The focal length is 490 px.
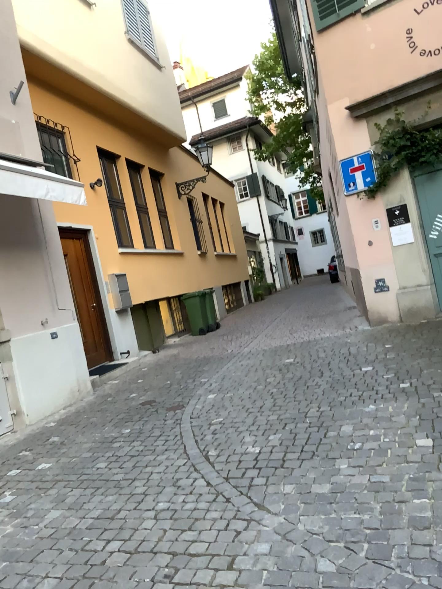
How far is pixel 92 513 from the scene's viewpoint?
3.02m

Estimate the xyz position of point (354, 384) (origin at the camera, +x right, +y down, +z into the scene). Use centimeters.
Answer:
(128, 91, 465)

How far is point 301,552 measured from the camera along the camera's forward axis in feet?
7.43

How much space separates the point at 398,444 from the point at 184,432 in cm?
185

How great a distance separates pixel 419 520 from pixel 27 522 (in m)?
2.27

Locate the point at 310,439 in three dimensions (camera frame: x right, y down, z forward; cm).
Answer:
(66, 110, 356)

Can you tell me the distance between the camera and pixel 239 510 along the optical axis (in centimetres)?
276

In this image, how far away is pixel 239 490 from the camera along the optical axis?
9.88ft

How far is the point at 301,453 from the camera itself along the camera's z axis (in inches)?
132

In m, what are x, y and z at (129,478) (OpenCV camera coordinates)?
(-0.64, 1.35, 3.47)

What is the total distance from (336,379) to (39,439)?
2.97 meters

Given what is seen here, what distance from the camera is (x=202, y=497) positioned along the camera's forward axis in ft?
9.86

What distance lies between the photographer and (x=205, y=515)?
109 inches

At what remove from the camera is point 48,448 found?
4.41 meters

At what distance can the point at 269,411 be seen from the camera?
4.38 meters
